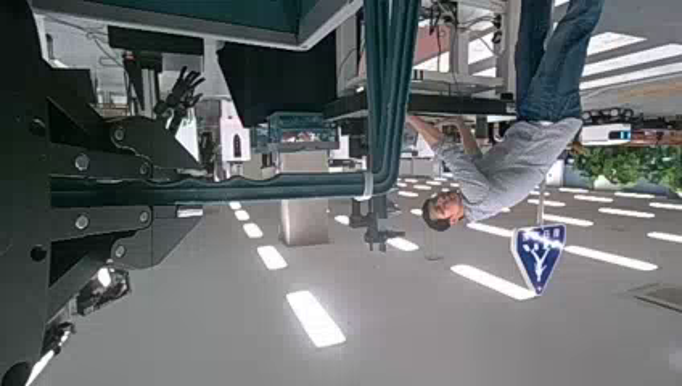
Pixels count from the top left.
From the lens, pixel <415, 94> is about 6.1 feet away.
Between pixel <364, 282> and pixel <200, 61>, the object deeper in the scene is pixel <364, 282>.
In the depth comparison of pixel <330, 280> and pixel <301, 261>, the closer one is pixel <330, 280>.
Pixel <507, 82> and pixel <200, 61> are 6.9 feet apart.
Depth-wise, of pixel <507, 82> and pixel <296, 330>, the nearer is pixel <507, 82>.
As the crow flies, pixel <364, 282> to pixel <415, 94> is 10.1 feet.
